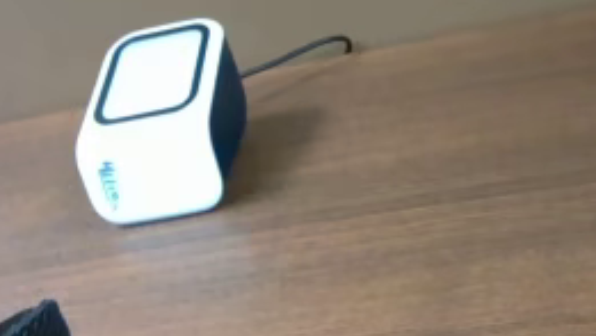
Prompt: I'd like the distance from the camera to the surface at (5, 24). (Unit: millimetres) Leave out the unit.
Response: 680

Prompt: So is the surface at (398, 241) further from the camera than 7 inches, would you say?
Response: Yes.

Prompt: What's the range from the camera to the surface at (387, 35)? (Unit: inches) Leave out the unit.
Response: 24.4

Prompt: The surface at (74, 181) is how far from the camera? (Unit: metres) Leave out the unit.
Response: 0.589

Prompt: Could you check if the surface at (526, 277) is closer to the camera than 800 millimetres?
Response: Yes.

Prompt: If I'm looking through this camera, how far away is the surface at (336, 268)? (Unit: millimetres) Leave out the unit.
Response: 406

